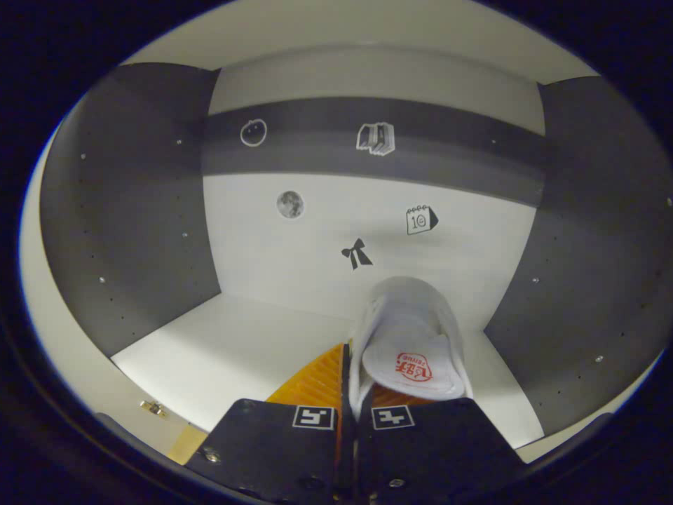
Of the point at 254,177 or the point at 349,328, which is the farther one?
the point at 349,328

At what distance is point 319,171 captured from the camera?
0.26 m

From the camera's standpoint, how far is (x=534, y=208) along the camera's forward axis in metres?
0.21

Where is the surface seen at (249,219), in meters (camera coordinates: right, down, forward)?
(-0.126, -0.054, 0.307)

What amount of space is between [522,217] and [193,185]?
47.2 cm

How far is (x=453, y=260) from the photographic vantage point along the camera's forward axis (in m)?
0.27

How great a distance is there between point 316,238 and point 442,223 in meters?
0.17

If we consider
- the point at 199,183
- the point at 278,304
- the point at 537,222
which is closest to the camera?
the point at 537,222

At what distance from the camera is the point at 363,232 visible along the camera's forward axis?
0.28 meters

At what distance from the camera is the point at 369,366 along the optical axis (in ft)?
0.33

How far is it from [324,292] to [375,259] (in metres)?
0.10

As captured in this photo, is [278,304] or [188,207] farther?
[278,304]

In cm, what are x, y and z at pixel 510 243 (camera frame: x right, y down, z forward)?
(23.7, -1.5, 24.0)

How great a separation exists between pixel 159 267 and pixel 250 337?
17.1 cm

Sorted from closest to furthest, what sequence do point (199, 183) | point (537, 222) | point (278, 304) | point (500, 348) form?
point (537, 222) < point (500, 348) < point (199, 183) < point (278, 304)

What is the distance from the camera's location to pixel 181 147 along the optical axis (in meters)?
0.23

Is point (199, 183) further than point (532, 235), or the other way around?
point (199, 183)

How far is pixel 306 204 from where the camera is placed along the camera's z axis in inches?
11.08

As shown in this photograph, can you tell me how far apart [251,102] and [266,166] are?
11.6 centimetres

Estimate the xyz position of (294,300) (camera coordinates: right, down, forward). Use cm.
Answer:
(-7.1, 8.9, 35.9)

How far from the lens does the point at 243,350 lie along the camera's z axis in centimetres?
25.0

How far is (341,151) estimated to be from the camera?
24.2 centimetres
